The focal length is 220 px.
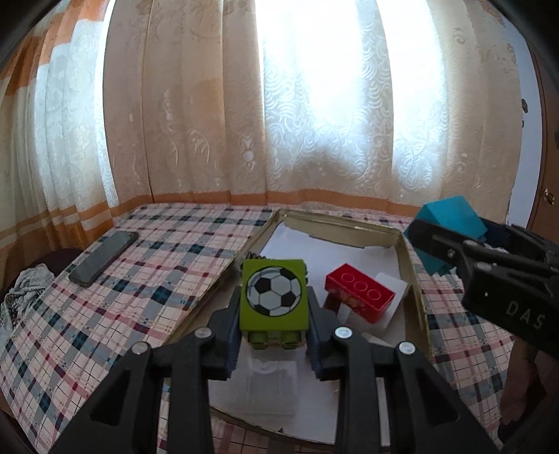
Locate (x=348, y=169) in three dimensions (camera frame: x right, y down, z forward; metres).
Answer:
(0.160, -0.146, 0.415)

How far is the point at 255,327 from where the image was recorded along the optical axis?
0.087 m

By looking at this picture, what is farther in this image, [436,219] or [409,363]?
[436,219]

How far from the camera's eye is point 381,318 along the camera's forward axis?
0.171 metres

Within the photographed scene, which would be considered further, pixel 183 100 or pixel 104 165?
pixel 104 165

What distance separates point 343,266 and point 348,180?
28.5cm

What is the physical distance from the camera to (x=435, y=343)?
16.4cm

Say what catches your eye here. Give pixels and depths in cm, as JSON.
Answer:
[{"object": "checked cloth", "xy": [122, 297], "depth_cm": 22.5}, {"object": "dark phone", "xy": [103, 258], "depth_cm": 28.2}, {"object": "blue brick", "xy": [451, 218], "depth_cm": 10.1}, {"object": "shallow gold tin tray", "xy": [409, 269], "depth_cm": 21.7}, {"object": "red brick", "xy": [360, 292], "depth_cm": 17.6}, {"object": "green toy brick", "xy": [273, 295], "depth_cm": 9.7}]

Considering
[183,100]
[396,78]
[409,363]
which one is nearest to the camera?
[409,363]

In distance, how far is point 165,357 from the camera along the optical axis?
65mm

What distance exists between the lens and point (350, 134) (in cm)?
37.4

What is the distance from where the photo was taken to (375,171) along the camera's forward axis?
15.60 inches

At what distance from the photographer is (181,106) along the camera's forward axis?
0.370 m

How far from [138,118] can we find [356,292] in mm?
563

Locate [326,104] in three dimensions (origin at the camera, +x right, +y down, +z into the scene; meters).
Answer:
(0.107, -0.274, 0.362)

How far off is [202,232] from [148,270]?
0.127 m

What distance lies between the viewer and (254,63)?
0.298 meters

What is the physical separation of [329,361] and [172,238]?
358 mm
